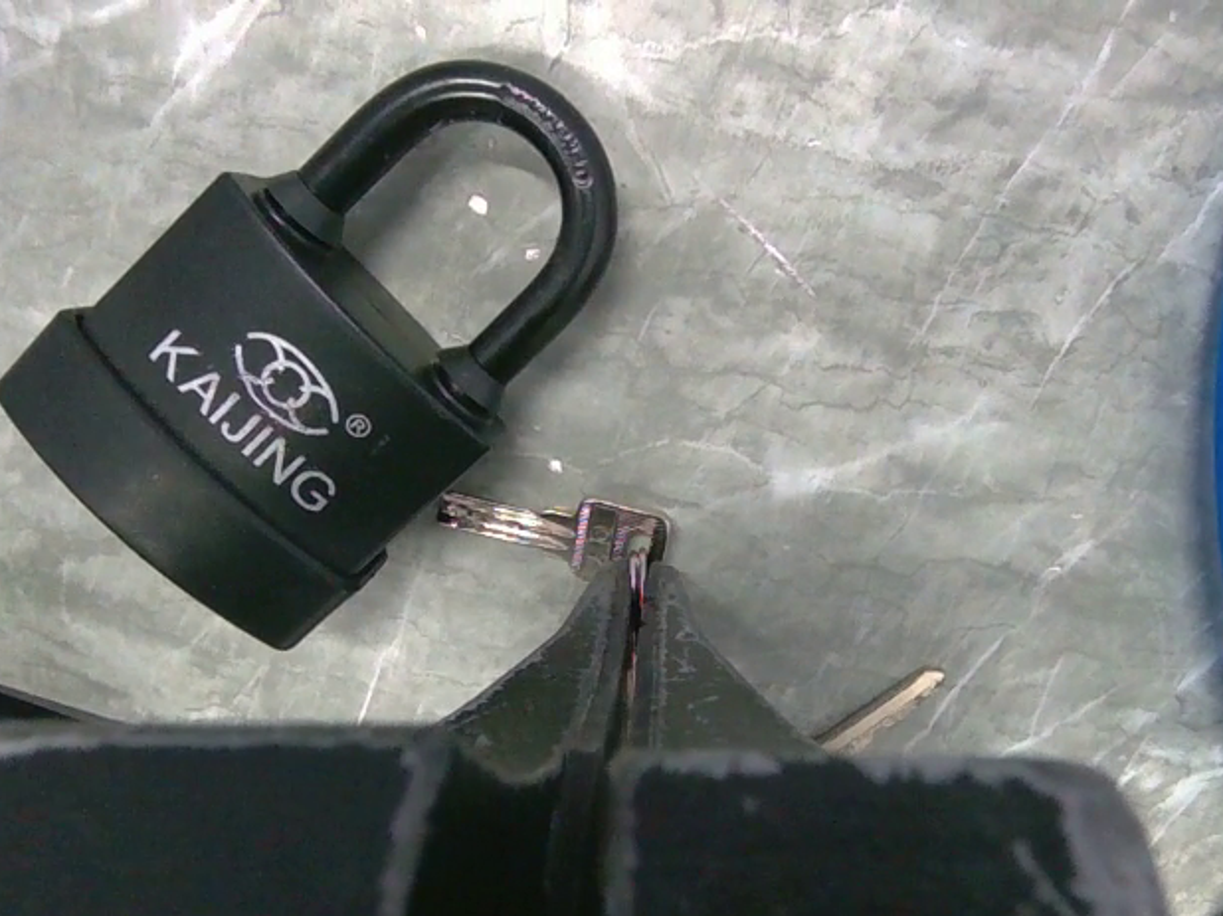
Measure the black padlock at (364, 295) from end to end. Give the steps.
Physical size ≈ 8.9 cm
Endpoints: (123, 537), (563, 97)
Apparent size = sqrt((563 - 123)^2 + (537 - 97)^2) = 622 px
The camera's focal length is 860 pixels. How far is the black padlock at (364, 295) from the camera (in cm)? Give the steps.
Distance from the camera = focal length * physical size / apparent size = 860 * 8.9 / 622 = 12.3 cm
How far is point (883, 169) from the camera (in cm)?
13.4
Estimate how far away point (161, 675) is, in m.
0.162
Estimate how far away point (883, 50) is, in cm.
12.8
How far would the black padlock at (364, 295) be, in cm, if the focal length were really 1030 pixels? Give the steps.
Distance from the camera = focal length * physical size / apparent size = 1030 * 8.9 / 622 = 14.7 cm
